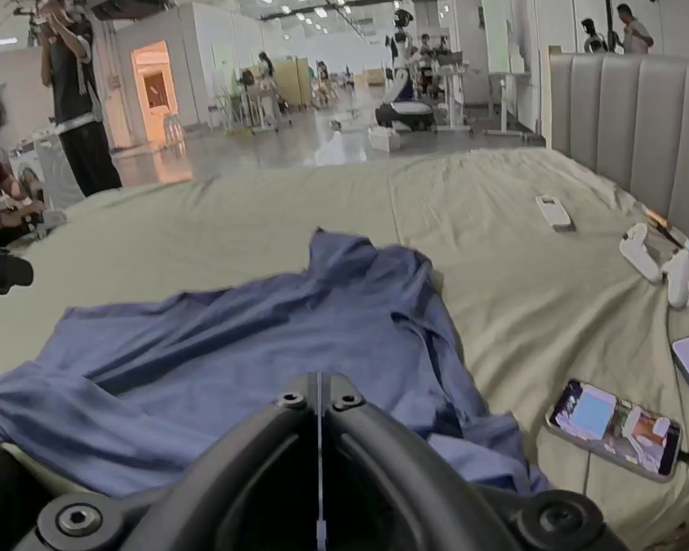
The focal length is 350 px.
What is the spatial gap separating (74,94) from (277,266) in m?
1.854

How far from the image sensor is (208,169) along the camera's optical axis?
3.655 m

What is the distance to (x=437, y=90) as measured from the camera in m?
4.366

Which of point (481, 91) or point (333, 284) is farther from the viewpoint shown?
point (481, 91)

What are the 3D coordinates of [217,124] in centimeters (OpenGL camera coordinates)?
(-265.8, 313.7, -645.9)

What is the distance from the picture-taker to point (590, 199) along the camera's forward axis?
67.3cm

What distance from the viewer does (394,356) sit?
0.393m

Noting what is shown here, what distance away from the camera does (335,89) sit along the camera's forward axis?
6521mm

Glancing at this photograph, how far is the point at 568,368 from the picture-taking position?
33.4 centimetres

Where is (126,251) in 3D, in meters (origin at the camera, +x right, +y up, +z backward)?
(-0.515, 0.044, -0.712)

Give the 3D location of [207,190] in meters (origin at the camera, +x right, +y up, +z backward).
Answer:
(-0.449, 0.271, -1.050)

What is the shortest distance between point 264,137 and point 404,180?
15.067 ft

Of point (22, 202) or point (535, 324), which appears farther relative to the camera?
point (22, 202)

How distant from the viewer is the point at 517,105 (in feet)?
11.982

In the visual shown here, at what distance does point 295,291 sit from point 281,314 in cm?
5.1

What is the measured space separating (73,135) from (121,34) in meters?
6.902

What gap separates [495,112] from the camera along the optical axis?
180.39 inches

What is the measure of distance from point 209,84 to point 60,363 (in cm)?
741.2

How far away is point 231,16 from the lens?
600.5 centimetres

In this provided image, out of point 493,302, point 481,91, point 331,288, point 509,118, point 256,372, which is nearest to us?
point 256,372

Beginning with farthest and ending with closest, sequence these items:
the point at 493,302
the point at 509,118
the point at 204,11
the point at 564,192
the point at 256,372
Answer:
the point at 204,11 → the point at 509,118 → the point at 564,192 → the point at 493,302 → the point at 256,372

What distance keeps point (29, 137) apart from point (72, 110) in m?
1.048
